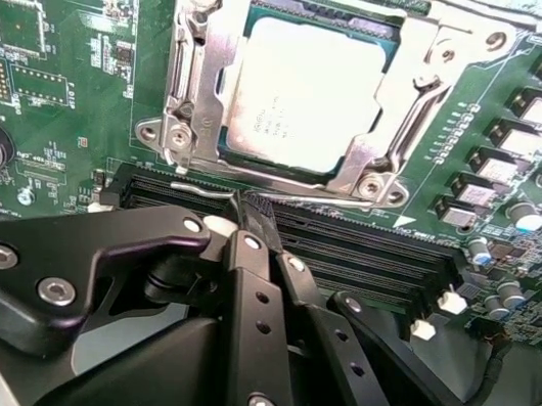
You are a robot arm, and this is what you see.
Query: depth from camera for the lever located at (195, 188)
Answer in inches. Leave out the unit.
Result: 6.2
Query: How much jaw opening does the cpu located at (312, 92) require in inches? Leave out the unit.
Result: 1.7
